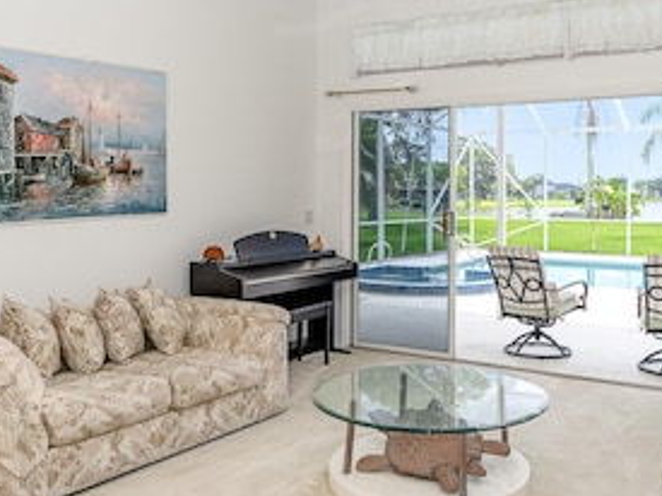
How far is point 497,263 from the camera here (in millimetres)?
6193

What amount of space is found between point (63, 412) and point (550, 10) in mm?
4223

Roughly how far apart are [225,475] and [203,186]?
234cm

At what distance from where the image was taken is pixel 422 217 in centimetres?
620

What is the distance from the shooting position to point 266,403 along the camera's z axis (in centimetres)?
433

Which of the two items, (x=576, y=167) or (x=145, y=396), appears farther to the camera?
(x=576, y=167)

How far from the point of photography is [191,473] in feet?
11.8

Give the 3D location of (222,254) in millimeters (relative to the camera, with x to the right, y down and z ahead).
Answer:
(-769, 28, 5270)

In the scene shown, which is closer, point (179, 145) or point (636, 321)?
point (179, 145)

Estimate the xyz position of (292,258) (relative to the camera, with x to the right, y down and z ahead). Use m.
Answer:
(-0.29, 0.07, 5.63)

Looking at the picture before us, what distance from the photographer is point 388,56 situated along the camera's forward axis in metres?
6.01

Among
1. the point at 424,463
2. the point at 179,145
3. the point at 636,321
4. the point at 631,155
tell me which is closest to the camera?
the point at 424,463

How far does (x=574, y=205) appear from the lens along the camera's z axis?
10.1 m

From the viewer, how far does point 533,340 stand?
22.2 ft

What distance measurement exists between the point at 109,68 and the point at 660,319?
4.30 m

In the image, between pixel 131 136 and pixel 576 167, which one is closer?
pixel 131 136

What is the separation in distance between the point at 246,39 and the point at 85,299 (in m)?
2.38

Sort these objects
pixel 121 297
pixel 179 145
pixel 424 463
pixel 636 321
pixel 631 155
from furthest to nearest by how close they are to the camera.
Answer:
1. pixel 631 155
2. pixel 636 321
3. pixel 179 145
4. pixel 121 297
5. pixel 424 463

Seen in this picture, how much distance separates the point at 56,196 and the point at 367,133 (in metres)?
2.87

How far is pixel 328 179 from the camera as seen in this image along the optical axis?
21.1ft

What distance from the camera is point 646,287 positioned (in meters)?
5.48

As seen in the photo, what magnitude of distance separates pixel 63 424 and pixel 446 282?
3.57 meters

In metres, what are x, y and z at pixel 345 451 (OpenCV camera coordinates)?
(0.08, 0.95, 3.50)
